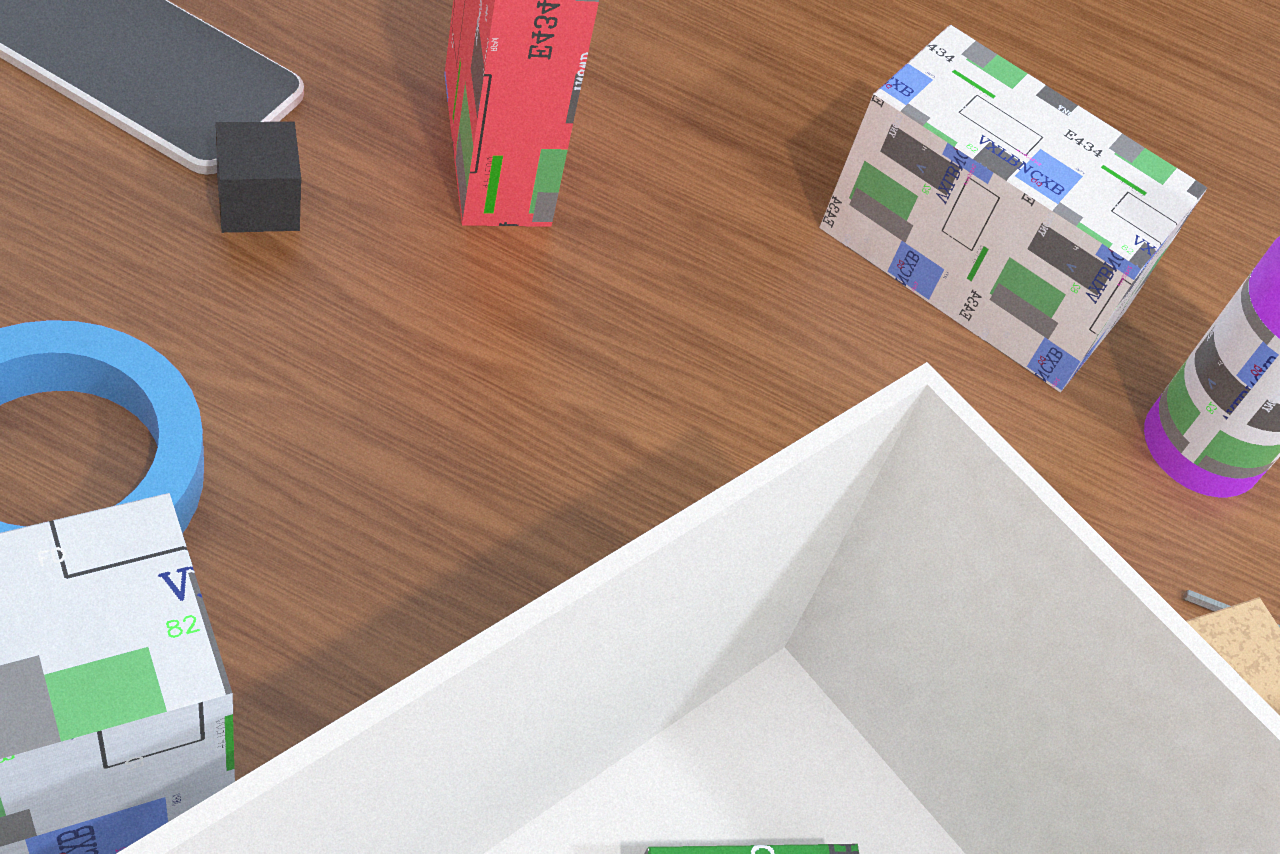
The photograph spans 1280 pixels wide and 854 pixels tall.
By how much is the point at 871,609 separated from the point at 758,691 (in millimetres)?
67

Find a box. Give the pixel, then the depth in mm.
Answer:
(1006,204), 685 mm

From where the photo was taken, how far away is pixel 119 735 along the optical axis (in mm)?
407

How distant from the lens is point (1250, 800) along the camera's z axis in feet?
1.520

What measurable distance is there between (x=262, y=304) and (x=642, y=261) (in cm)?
16.5

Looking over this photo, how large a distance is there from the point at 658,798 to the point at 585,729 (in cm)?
6.8

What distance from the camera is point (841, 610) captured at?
0.585 meters

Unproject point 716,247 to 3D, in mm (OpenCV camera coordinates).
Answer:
(34, -80, 743)

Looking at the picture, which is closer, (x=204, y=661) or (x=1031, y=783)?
(x=204, y=661)

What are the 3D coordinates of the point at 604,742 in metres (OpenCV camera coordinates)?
(-0.012, 0.105, 0.555)

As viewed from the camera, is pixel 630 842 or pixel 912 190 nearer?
pixel 630 842

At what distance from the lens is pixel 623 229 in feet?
2.423

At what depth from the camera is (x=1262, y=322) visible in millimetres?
641

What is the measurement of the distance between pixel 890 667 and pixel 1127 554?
16.1 cm

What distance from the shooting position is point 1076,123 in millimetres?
705

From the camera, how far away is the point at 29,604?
415mm

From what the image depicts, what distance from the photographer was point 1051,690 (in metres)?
0.512

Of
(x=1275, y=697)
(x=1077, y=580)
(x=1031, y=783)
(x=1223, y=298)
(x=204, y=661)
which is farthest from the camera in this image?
(x=1223, y=298)
